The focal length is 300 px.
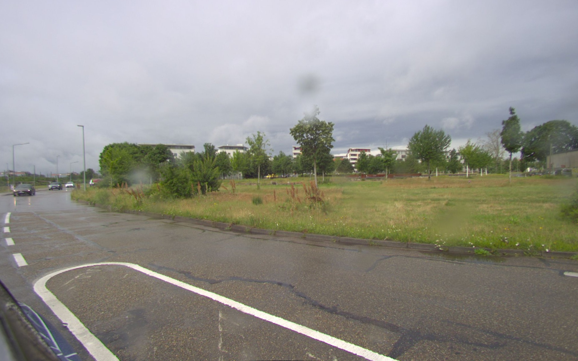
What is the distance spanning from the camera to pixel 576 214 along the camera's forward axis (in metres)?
8.11

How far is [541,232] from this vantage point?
6.79 metres

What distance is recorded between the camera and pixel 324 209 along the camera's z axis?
11.3 metres

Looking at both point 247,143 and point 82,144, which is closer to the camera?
point 247,143

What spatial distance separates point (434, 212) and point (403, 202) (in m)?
3.04

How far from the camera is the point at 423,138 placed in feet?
133

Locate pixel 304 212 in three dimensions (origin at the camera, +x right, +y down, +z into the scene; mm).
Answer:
(686, 1089, 10274)

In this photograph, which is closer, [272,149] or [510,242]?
[510,242]

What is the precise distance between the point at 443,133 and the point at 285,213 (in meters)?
35.9

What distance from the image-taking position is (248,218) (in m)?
10.2

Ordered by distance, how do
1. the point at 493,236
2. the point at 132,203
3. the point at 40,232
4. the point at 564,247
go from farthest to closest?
the point at 132,203 → the point at 40,232 → the point at 493,236 → the point at 564,247

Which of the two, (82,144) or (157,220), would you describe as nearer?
(157,220)

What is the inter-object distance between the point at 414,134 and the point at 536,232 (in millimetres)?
36652

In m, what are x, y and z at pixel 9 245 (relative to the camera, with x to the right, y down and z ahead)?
(-6.71, 1.57, 7.34)

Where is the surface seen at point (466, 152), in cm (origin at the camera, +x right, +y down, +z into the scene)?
(3110, -444, 5127)

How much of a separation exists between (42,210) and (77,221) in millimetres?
8186

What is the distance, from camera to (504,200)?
13980 millimetres

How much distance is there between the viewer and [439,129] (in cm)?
3933

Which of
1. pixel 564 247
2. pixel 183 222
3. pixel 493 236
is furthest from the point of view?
pixel 183 222

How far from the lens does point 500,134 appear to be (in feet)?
89.0

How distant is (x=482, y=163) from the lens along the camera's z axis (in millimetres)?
65918

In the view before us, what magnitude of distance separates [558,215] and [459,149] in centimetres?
4954

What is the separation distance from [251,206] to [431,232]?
7387mm
